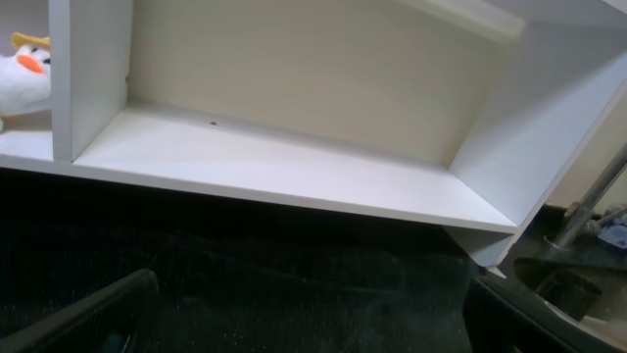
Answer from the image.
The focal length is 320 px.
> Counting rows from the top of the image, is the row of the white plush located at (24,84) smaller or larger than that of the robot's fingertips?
smaller
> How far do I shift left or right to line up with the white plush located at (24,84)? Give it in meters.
0.235 meters to the left
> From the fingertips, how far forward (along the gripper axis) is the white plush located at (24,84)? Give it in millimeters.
185 millimeters
